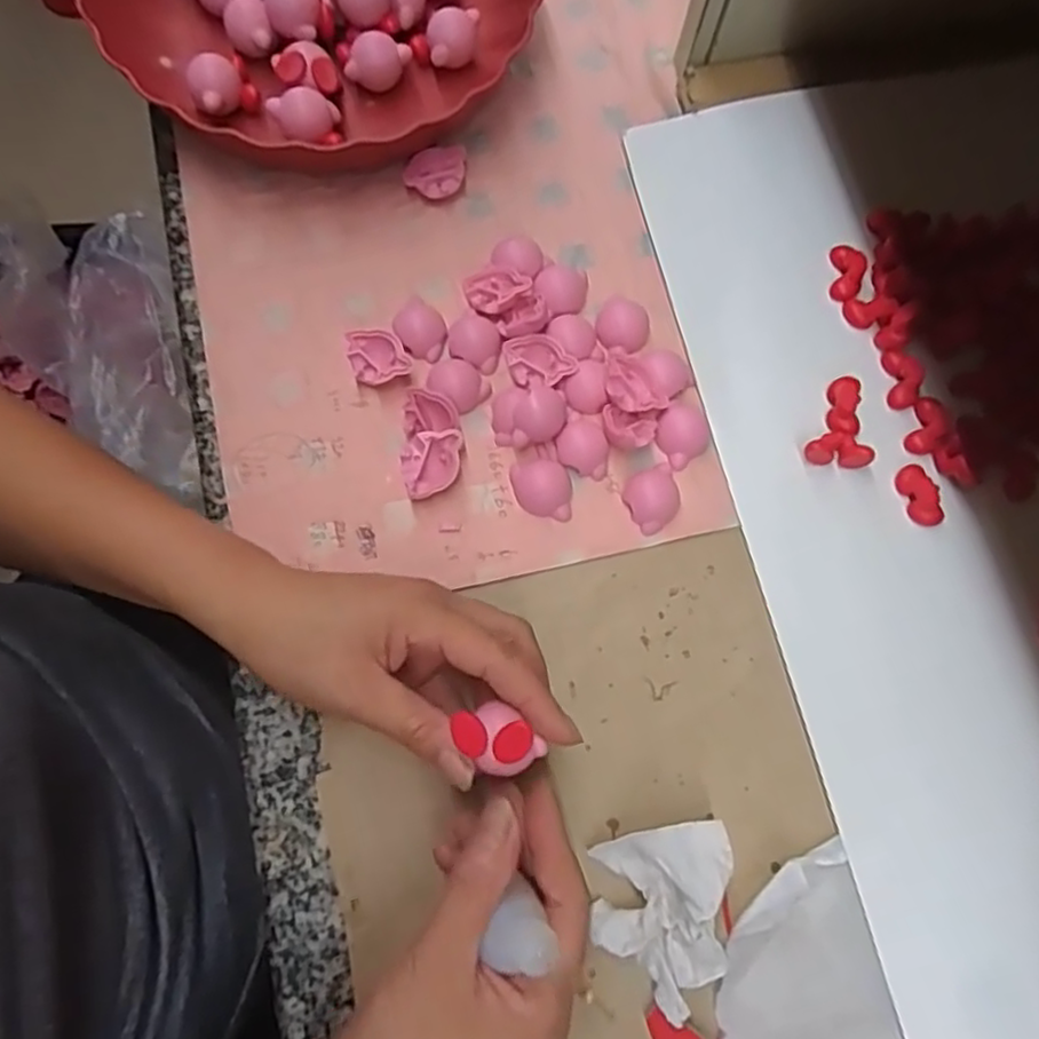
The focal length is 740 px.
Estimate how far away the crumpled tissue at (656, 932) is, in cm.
31.9
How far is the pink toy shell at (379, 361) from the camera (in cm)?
38.4
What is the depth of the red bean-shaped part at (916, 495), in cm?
36.9
